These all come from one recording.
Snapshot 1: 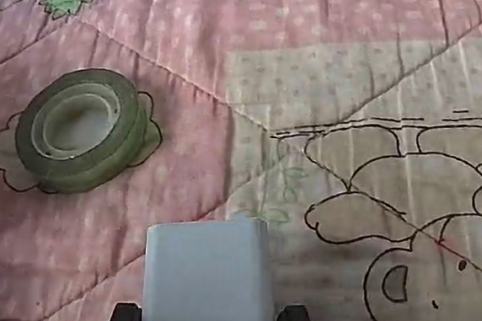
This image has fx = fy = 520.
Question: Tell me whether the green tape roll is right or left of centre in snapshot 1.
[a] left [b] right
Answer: a

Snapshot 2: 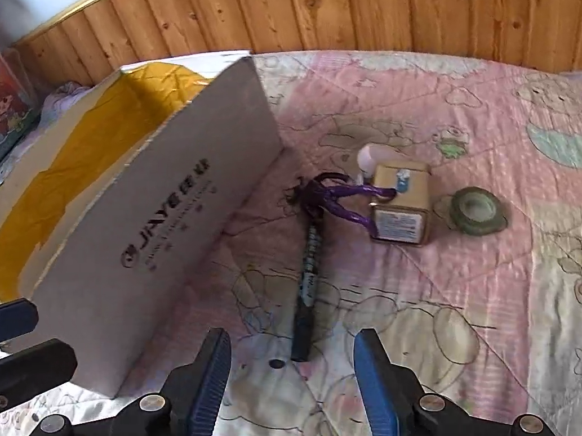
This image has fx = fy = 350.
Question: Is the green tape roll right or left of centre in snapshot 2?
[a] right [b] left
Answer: a

